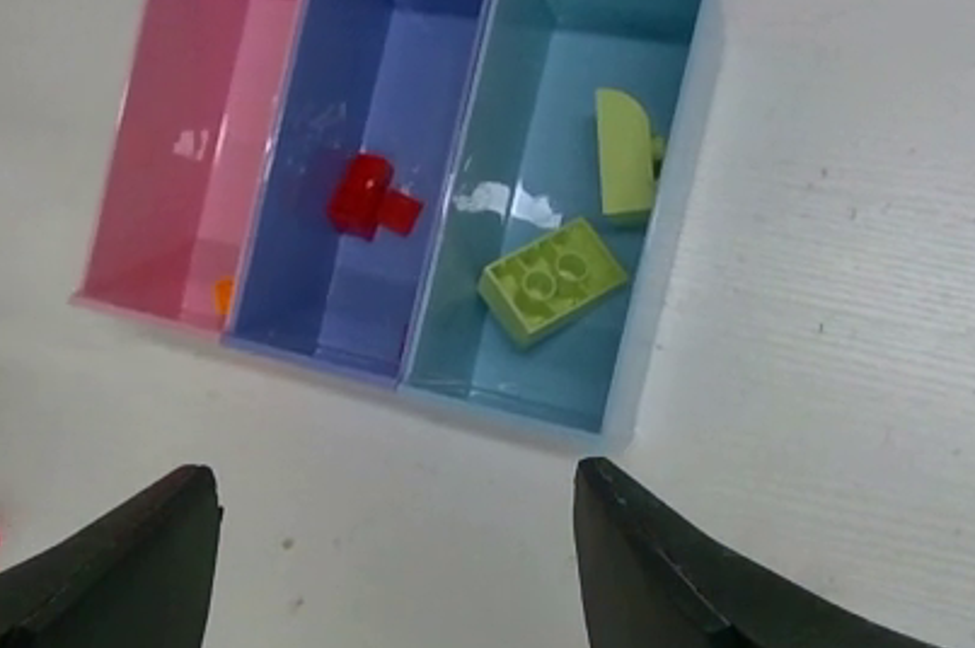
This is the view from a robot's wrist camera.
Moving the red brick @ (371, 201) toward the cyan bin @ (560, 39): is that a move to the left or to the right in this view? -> Right.
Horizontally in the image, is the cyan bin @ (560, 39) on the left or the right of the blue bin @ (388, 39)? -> Right.
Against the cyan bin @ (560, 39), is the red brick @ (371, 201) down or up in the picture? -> Down.
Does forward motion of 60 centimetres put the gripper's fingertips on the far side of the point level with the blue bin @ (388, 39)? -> Yep.
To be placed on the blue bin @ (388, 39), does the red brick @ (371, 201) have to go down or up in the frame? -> Up.
